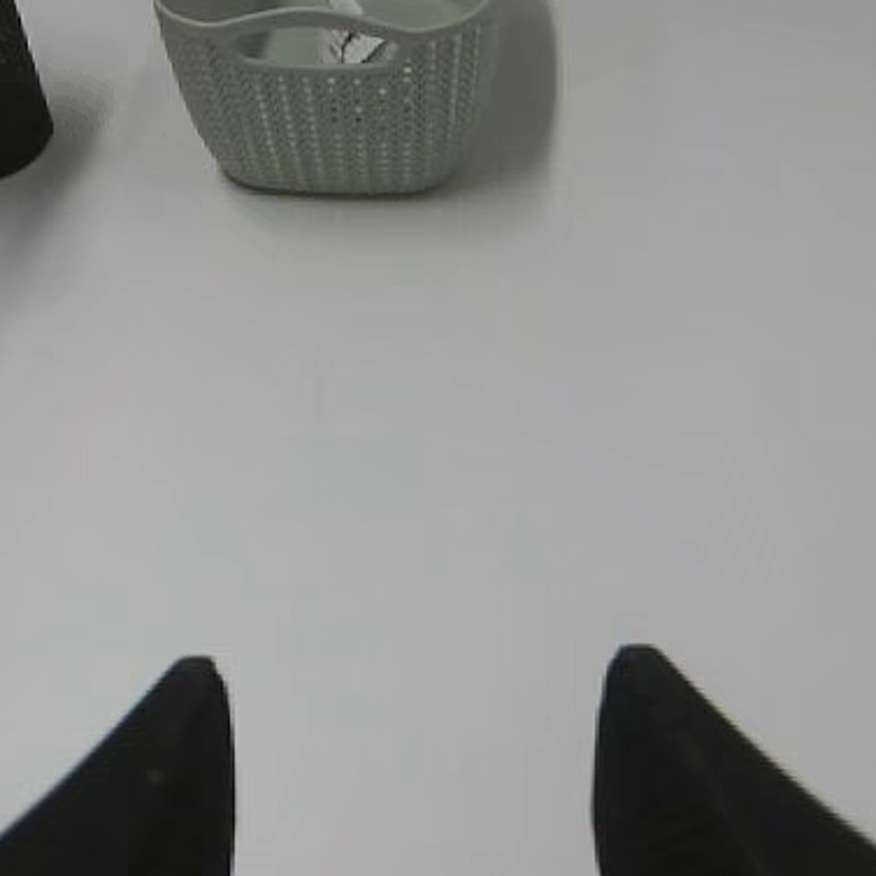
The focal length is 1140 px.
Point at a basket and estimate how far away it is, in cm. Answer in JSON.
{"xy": [293, 121], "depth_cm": 48.8}
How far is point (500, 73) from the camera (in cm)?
58.3
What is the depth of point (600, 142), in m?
0.55
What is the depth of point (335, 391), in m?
0.45
